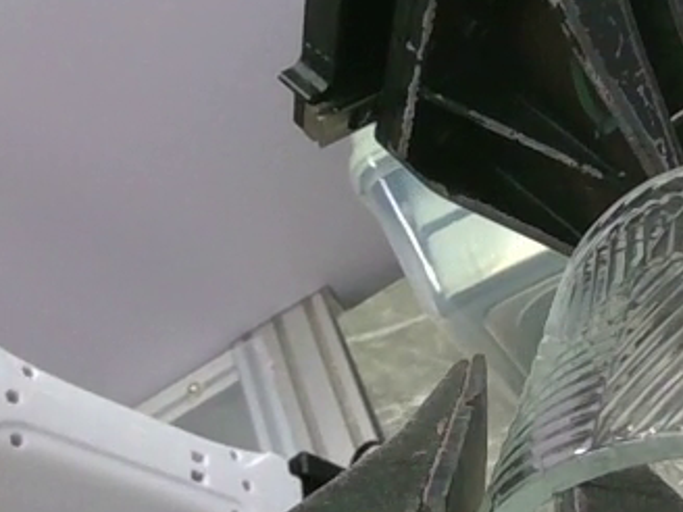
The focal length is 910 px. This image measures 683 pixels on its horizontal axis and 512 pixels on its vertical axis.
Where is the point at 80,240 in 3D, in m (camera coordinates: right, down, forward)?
(-0.183, -0.011, 0.720)

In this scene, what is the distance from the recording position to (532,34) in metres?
0.18

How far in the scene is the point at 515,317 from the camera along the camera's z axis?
51.5cm

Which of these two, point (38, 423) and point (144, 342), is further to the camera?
point (144, 342)

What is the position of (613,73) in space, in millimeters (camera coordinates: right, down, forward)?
(50, -34, 162)

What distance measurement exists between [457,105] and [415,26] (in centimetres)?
2.0

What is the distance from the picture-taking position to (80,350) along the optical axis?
0.79m

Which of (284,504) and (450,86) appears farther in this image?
(284,504)

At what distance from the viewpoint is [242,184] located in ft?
2.37

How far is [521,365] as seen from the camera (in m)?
0.56

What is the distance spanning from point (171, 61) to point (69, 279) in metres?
0.20

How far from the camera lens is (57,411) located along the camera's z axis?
1.344 ft

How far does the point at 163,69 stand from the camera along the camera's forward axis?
649 mm

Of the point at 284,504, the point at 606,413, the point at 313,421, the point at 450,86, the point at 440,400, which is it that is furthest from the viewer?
the point at 313,421

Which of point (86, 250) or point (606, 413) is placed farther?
point (86, 250)

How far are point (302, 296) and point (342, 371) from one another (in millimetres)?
94

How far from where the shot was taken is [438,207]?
53.0 centimetres

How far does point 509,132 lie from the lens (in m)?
0.19

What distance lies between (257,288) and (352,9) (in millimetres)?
613

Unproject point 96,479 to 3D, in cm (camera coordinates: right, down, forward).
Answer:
(-9.9, 9.5, 41.3)

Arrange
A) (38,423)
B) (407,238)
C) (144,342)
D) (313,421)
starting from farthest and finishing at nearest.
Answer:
(144,342) > (313,421) > (407,238) > (38,423)

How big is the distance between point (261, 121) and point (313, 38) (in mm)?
503
